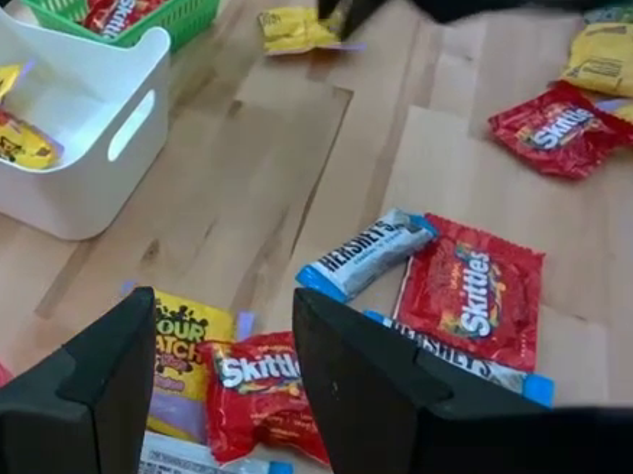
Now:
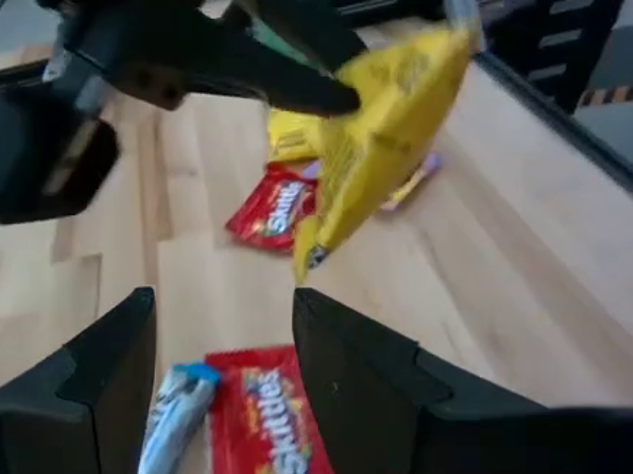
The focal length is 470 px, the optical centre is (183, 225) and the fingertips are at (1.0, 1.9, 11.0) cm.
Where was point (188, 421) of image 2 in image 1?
[398, 252]
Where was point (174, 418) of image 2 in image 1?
[391, 244]
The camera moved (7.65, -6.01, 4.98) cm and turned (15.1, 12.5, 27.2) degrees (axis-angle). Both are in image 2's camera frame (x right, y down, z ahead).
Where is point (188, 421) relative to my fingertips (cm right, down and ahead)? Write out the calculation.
Same point in image 1: (398, 252)
Lens distortion: small
Corrected for the turn = (398, 252) rotated by (-15.1, -12.5, -27.2) degrees = (307, 295)
Disparity in y = 295 - 421 = -126 px
Pixels from centre = 295 - 225 = 70 px
Depth = (focal length · move down - pixels from centre · move ahead) / disparity = (470 · (-6.01) - 70 · 4.98) / (-126) = (-2824.7 - 348.6) / (-126) = -3173.3 / (-126) = 25.2 cm
Right of the camera = (x - centre x) · depth / focal length = (188 - 183) · 25.2 / 470 = 0.3 cm
Down from the camera = (y - centre y) · depth / focal length = (421 - 225) · 25.2 / 470 = 10.5 cm
From the fingertips = (right, down, depth) - fingertips = (0.3, 10.5, 25.2) - (1.0, 1.9, 11.0) = (-0.7, 8.6, 14.2) cm
If I closed now, would that point be between the fingertips? no
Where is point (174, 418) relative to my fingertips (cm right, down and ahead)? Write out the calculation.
Same point in image 1: (391, 244)
Lens distortion: small
Corrected for the turn = (391, 244) rotated by (-15.1, -12.5, -27.2) degrees = (298, 291)
Disparity in y = 291 - 418 = -127 px
Pixels from centre = 291 - 225 = 66 px
Depth = (focal length · move down - pixels from centre · move ahead) / disparity = (470 · (-6.01) - 66 · 4.98) / (-127) = (-2824.7 - 328.68) / (-127) = -3153.38 / (-127) = 24.8 cm
Right of the camera = (x - centre x) · depth / focal length = (174 - 183) · 24.8 / 470 = -0.5 cm
Down from the camera = (y - centre y) · depth / focal length = (418 - 225) · 24.8 / 470 = 10.2 cm
From the fingertips = (right, down, depth) - fingertips = (-0.5, 10.2, 24.8) - (1.0, 1.9, 11.0) = (-1.5, 8.3, 13.8) cm
If I closed now, would that point be between the fingertips? no
